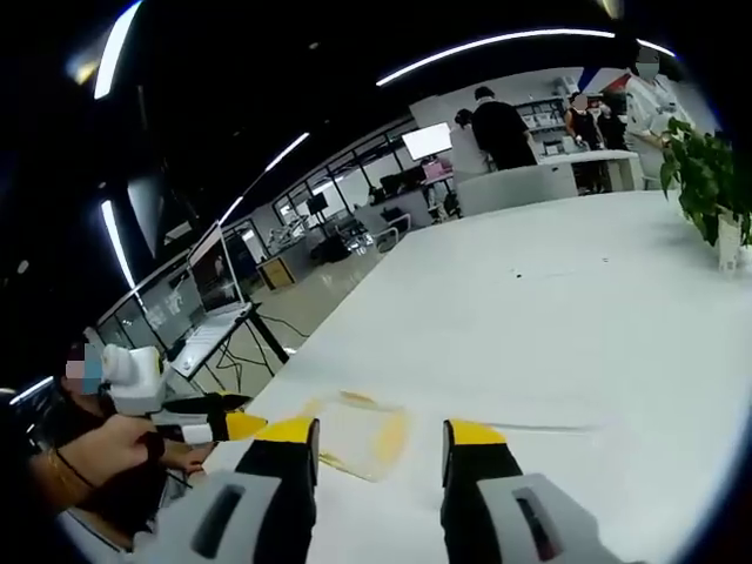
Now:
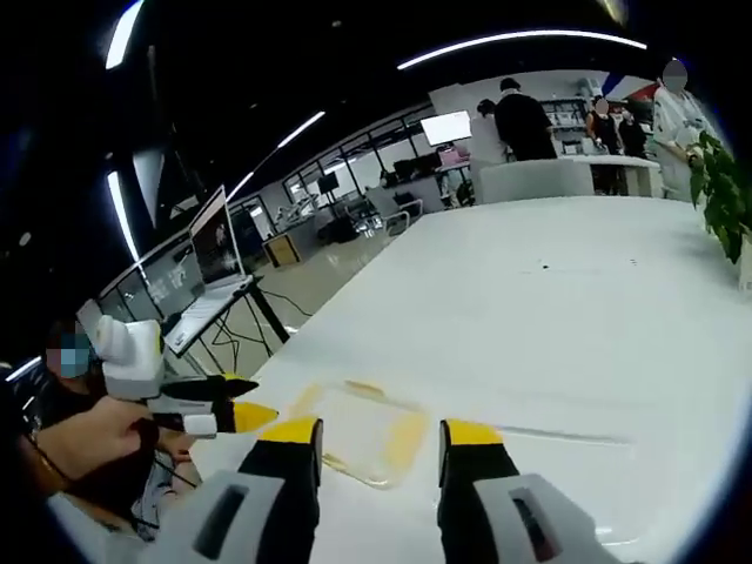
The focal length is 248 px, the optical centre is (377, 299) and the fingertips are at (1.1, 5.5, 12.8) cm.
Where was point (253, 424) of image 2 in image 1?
[245, 431]
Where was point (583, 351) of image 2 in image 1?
[560, 349]
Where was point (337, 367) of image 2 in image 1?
[334, 381]
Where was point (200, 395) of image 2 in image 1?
[197, 409]
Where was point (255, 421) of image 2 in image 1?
[246, 428]
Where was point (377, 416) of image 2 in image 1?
[369, 421]
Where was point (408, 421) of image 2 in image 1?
[393, 422]
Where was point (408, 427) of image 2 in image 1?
[394, 427]
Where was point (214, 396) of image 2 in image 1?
[210, 409]
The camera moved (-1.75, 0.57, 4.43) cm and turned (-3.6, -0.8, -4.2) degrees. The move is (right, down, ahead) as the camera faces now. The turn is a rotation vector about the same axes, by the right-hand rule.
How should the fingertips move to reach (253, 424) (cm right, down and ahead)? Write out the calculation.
In image 1: (245, 431)
Lens distortion: too large to triangulate
Depth ≈ 19.7 cm
Right of the camera ≈ -12.1 cm
Down from the camera ≈ 12.2 cm
From the fingertips = (right, down, depth) - fingertips = (-12.1, 12.2, 19.7) - (1.1, 5.5, 12.8) = (-13.2, 6.7, 6.9) cm
If I closed now, would that point be between the fingertips? no
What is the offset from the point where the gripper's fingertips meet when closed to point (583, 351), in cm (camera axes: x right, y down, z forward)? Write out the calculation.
In image 1: (560, 349)
Lens distortion: too large to triangulate
Depth ≈ 21.2 cm
Right of the camera ≈ 24.2 cm
Down from the camera ≈ 6.2 cm
From the fingertips = (right, down, depth) - fingertips = (24.2, 6.2, 21.2) - (1.1, 5.5, 12.8) = (23.1, 0.7, 8.4) cm
If I closed now, would that point be between the fingertips? no
